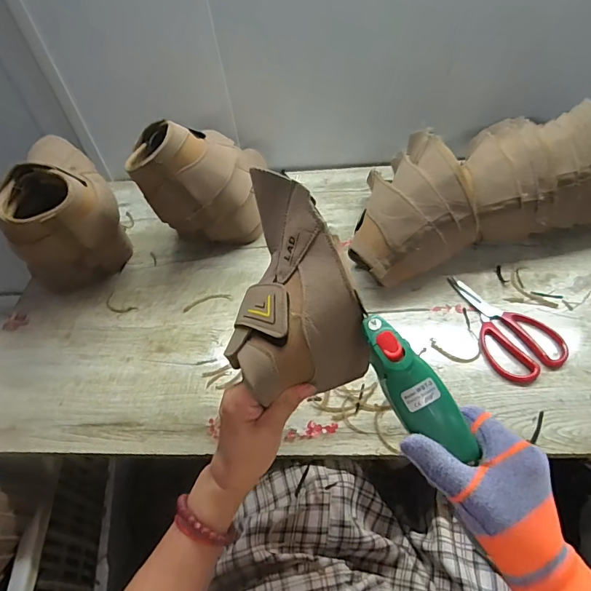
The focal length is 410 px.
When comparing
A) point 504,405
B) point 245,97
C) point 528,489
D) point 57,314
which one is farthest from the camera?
point 245,97

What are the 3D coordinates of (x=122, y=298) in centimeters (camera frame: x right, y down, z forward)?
(-29.4, 0.6, 69.1)

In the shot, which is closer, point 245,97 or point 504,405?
point 504,405

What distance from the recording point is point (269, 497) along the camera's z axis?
486mm

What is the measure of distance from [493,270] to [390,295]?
17.6cm

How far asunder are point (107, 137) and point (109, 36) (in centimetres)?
19.2

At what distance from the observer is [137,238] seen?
2.614ft

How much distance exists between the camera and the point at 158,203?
63.1 cm

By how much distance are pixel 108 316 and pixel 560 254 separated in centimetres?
75.7

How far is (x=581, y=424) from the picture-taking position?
494 mm

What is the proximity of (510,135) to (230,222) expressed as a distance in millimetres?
476

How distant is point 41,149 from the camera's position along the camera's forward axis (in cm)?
67.5

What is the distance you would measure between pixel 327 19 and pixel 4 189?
2.040 ft

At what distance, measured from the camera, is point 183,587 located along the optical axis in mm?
317

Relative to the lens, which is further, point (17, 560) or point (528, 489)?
point (17, 560)

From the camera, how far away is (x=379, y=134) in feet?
2.847

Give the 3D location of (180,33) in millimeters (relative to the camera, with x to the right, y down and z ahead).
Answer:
(-206, -467, 724)

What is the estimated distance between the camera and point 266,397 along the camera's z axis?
0.336 metres

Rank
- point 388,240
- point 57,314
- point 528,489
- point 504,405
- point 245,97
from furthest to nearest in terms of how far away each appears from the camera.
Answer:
point 245,97
point 57,314
point 388,240
point 504,405
point 528,489

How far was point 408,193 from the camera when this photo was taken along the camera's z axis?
597 millimetres

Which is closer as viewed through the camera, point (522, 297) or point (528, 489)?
point (528, 489)

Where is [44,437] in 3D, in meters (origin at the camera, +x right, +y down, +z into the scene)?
(-0.333, 0.189, 0.538)
